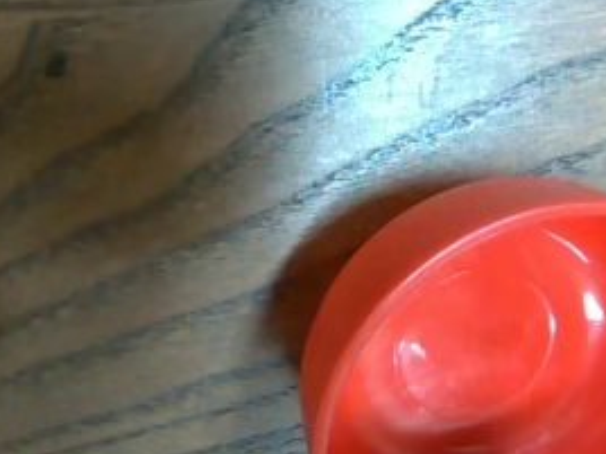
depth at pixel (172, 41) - 0.111 m.
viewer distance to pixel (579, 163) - 0.120 m.
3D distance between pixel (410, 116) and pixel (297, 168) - 0.019 m.
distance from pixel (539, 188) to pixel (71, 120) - 0.070 m.
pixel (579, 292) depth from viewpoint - 0.116 m.
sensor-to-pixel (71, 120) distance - 0.112 m.
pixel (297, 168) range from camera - 0.116 m.
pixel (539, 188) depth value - 0.105 m.
